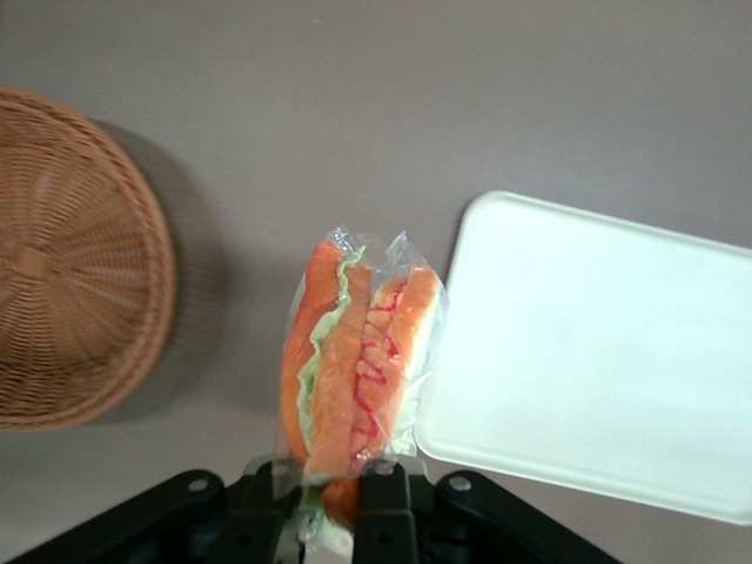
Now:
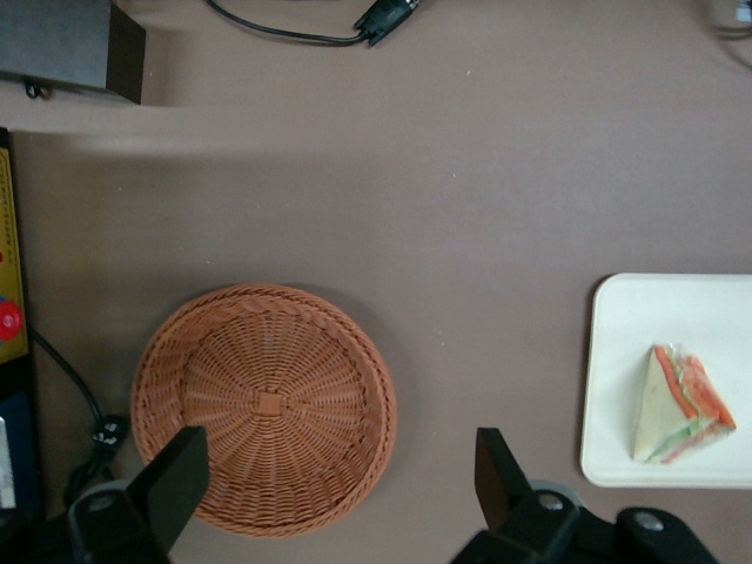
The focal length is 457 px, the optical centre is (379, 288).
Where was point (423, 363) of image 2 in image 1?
[240, 257]
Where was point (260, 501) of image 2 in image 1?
[4, 384]
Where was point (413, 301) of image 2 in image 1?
[239, 174]
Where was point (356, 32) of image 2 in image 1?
out of view
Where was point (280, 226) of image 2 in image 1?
[85, 38]
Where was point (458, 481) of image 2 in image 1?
[262, 415]
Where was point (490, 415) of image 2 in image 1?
hidden
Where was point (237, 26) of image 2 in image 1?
out of view
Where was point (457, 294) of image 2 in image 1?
[297, 177]
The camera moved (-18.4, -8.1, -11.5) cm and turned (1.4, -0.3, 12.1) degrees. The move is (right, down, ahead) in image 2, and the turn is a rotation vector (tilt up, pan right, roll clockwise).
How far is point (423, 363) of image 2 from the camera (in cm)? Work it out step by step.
Same point in image 1: (240, 257)
Lens distortion: small
Without the rotation = (240, 257) rotated by (-1.4, 0.3, -12.1) degrees = (240, 298)
Shift in x = 240 − 423 = -183 px
Pixels from centre = 240 − 379 = -139 px
Depth = (focal length × move right − pixels from centre × move ahead) / shift = (457 × (-18.4) − (-139) × (-11.5)) / (-183) = (-8408.8 − 1598.5) / (-183) = -10007.3 / (-183) = 54.7 cm
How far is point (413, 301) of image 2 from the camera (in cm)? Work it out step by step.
Same point in image 1: (239, 174)
Lens distortion: small
Without the rotation = (239, 174) rotated by (-1.4, 0.3, -12.1) degrees = (223, 217)
Shift in x = 223 − 413 = -190 px
Pixels from centre = 223 − 379 = -156 px
Depth = (focal length × move right − pixels from centre × move ahead) / shift = (457 × (-18.4) − (-156) × (-11.5)) / (-190) = (-8408.8 − 1794) / (-190) = -10202.8 / (-190) = 53.7 cm
